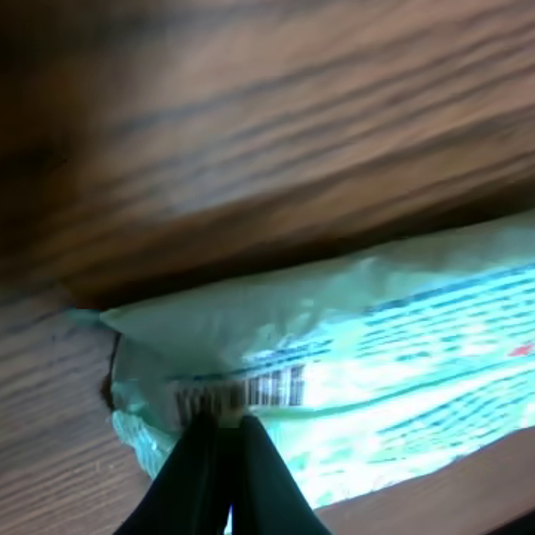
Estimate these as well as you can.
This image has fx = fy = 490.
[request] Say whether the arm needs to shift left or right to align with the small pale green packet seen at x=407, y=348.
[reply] right
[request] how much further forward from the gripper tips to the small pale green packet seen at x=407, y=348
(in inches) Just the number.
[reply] 0.3
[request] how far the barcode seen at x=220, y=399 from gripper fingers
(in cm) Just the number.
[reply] 1.0
